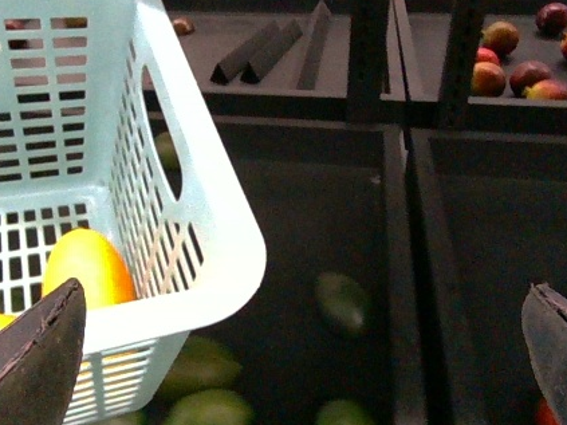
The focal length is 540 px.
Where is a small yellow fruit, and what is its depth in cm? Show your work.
Location: (86, 256)
Opposite edges: (48, 257), (130, 279)
Size in pixels = sqrt((130 - 48)**2 + (279 - 257)**2) = 85 px
Actual size ~ 5.6 cm
Depth = focal length * actual size / size in pixels = 540 * 5.6 / 85 = 35.6 cm
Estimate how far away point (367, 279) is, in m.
0.678
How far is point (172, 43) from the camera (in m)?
0.336
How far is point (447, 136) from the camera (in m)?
0.856
